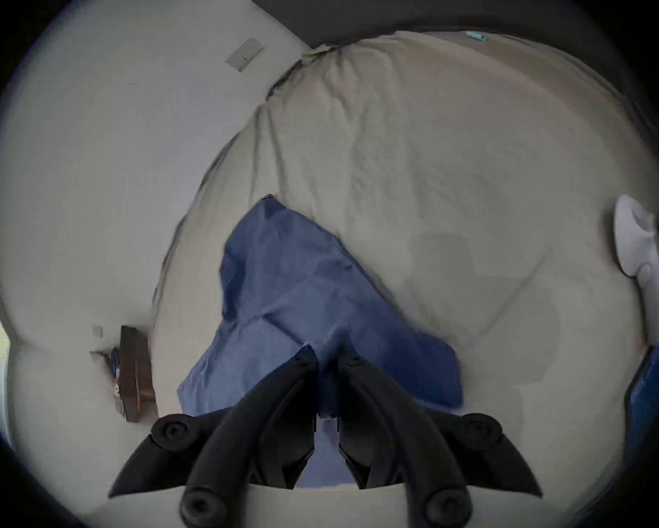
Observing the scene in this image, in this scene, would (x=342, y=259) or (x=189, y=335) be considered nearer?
(x=342, y=259)

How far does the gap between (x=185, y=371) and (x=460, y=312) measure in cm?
64.9

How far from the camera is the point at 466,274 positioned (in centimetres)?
14.8

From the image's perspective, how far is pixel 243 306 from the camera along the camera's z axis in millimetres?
300

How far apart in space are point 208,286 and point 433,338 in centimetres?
46.9

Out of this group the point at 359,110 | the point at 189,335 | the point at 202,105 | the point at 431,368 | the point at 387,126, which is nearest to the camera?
the point at 431,368

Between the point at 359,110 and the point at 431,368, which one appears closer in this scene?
the point at 431,368

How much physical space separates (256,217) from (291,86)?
0.661 metres

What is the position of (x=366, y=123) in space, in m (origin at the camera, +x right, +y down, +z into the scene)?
(0.060, -0.221, 0.269)

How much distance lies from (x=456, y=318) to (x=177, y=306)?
787 millimetres

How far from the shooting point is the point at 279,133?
450 millimetres

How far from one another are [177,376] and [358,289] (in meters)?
0.676

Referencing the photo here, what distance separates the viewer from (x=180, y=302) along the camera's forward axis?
0.570m

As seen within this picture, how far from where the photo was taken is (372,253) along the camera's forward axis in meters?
0.208

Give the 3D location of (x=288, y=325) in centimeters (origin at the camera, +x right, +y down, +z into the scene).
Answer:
(-5.0, 7.5, 23.8)

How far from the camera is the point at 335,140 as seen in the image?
30.0 cm

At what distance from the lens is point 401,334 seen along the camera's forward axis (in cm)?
16.3

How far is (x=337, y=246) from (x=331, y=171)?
0.129 meters

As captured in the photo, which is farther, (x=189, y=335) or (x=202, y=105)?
(x=202, y=105)

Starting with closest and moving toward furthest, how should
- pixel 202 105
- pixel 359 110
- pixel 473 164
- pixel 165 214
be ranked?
1. pixel 473 164
2. pixel 359 110
3. pixel 202 105
4. pixel 165 214

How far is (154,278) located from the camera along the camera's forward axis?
3.386 feet

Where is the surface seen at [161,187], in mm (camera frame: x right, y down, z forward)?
(-861, -394, 764)

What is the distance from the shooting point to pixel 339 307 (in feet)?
0.673
